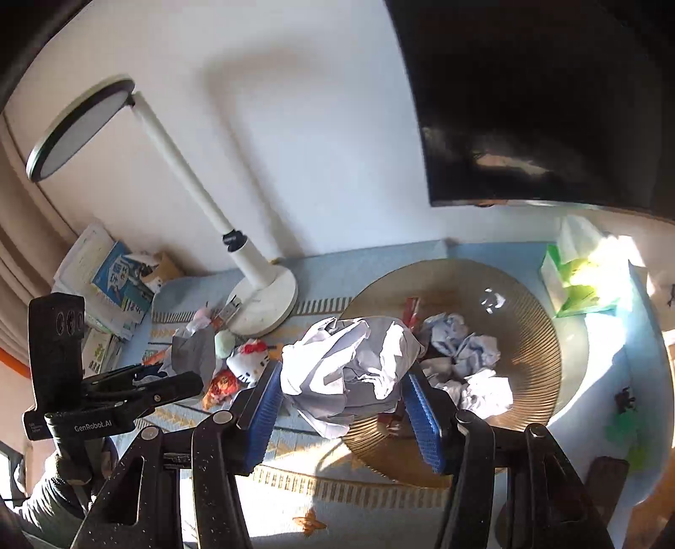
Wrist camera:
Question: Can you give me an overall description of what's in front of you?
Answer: I'm holding a crumpled wad of white paper in my gripper above a table with a blue patterned cover. Beneath it is a large round amber-coloured dish with more crumpled paper in it, and a desk lamp, small toys and books are to the left. A big dark screen is at the upper right, and sunlight falls across the table.

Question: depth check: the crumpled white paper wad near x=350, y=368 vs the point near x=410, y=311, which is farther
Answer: The point near x=410, y=311

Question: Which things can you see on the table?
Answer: A lamp, a round dish, crumpled paper, a tissue pack, small toys and books

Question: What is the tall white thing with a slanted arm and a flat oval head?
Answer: A desk lamp

